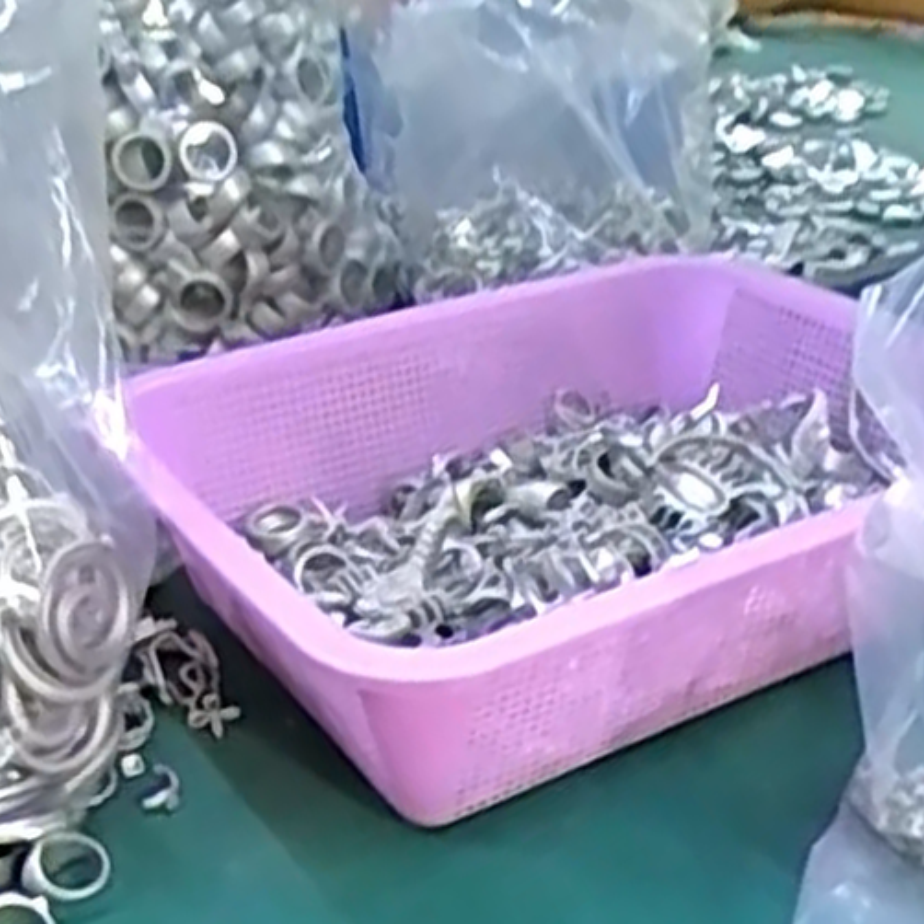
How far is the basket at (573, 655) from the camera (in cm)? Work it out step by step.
Edges: (146, 489), (854, 315)
Actual size ~ 26.0 cm
Size in pixels = sqrt((854 - 146)**2 + (489 - 315)**2) = 729 px
Focal length ~ 1420 px
Distance from the camera = focal length * actual size / size in pixels = 1420 * 26.0 / 729 = 50.6 cm
